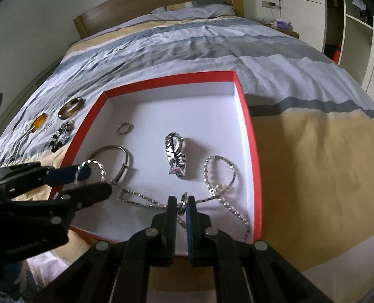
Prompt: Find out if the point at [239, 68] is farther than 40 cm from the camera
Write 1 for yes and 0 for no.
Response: 0

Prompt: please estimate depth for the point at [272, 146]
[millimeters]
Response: The camera is 149 mm from the point at [272, 146].

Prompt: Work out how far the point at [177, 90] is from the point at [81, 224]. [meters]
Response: That's roughly 0.21 m.

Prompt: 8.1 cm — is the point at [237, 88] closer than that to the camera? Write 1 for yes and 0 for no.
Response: 0

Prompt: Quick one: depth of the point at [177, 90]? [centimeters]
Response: About 22 cm from the camera.

